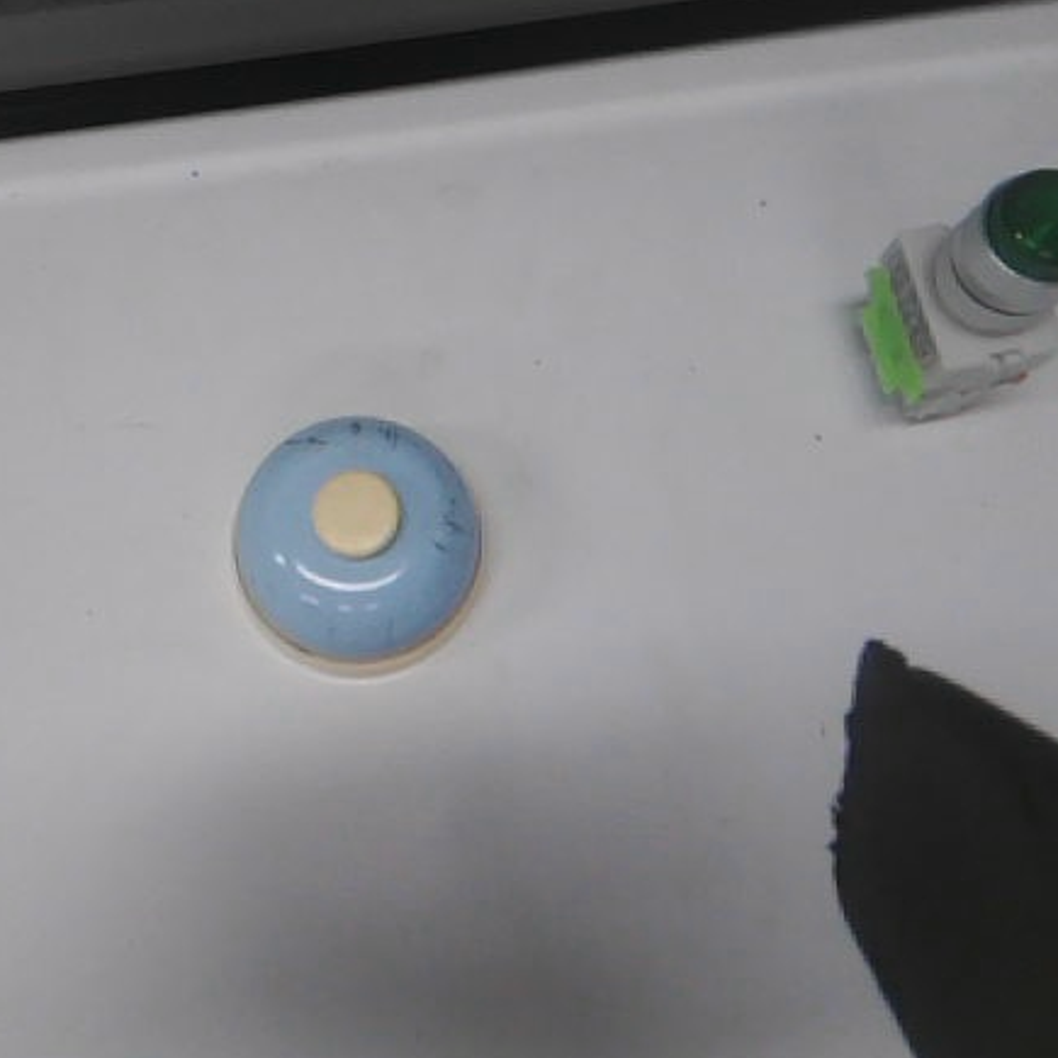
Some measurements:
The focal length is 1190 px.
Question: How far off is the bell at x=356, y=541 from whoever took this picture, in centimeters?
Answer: about 26.9 cm

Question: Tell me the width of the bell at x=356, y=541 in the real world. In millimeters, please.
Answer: about 60 mm

